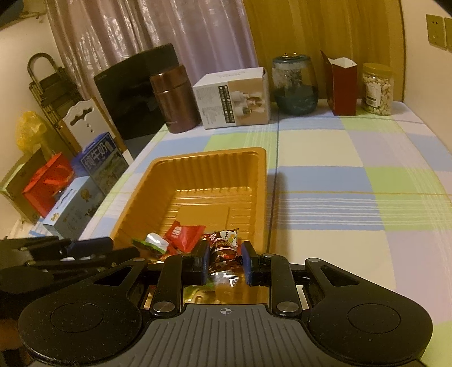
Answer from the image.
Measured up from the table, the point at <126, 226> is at 2.3 inches.
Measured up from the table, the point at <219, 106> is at 2.5 inches.
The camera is 9.9 inches above the table.
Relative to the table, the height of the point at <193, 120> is 0.9 inches.
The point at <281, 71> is 5.1 inches above the table.
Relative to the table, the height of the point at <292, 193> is 0.0 inches.
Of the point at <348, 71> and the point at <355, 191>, the point at <355, 191> is lower.
